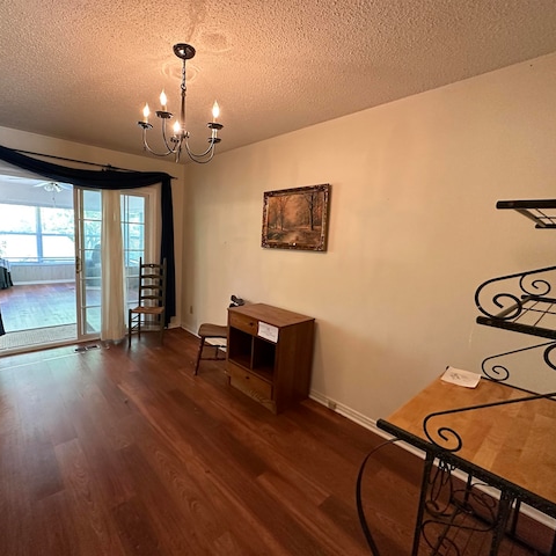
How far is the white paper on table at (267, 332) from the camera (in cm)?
256.2
